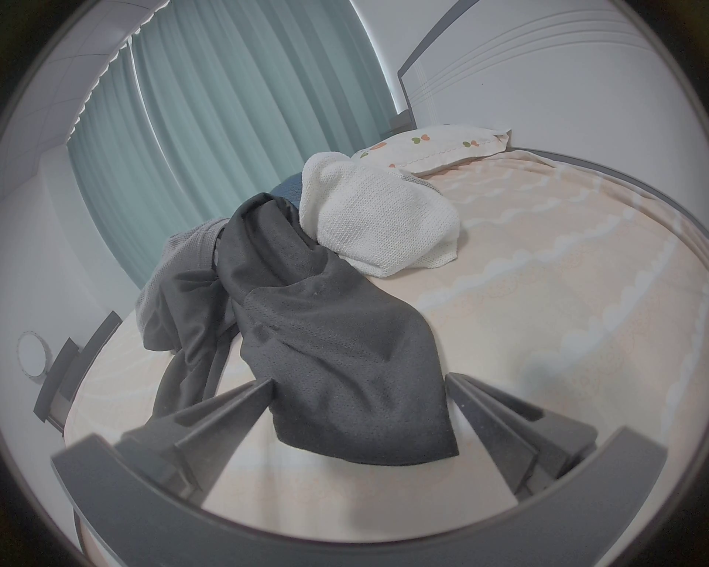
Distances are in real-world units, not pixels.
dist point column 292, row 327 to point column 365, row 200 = 0.109 meters
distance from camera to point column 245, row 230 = 0.145 meters
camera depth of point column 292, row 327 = 0.116 meters
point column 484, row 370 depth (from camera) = 0.081 meters
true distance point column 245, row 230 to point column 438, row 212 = 0.165 meters
